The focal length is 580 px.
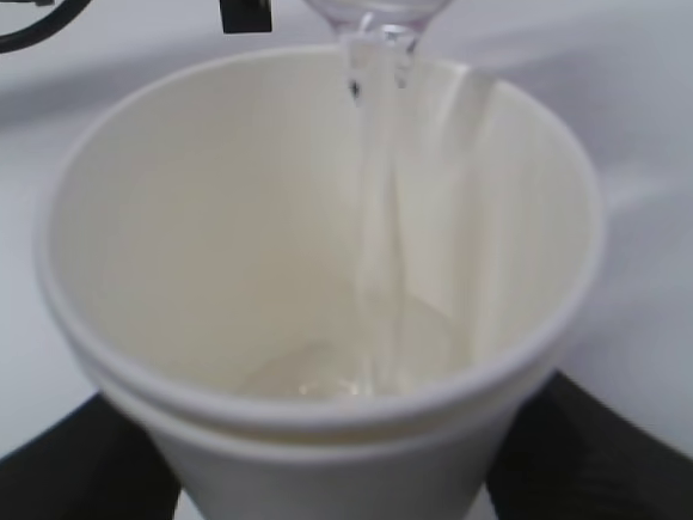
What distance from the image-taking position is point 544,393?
0.299ft

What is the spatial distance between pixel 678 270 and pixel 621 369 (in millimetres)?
54

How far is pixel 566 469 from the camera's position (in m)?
0.08

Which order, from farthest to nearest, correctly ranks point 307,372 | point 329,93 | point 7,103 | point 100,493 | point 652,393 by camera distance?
point 7,103, point 652,393, point 307,372, point 329,93, point 100,493

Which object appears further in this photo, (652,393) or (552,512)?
(652,393)

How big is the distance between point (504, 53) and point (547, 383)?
0.31 meters

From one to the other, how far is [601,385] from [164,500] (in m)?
0.15

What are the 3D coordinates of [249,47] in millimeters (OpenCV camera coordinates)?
(-66, -144, 392)

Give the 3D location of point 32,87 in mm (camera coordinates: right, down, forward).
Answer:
(-207, -114, 384)

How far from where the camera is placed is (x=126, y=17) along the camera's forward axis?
440 mm

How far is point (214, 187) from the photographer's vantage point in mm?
114

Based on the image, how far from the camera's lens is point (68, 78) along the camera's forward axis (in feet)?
1.27

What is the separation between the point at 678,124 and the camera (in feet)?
0.95

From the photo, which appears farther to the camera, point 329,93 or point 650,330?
point 650,330

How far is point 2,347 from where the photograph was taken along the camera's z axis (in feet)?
0.78

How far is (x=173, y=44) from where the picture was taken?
1.327 ft

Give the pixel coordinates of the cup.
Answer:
(195,238)

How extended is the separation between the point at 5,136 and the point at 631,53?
371 mm
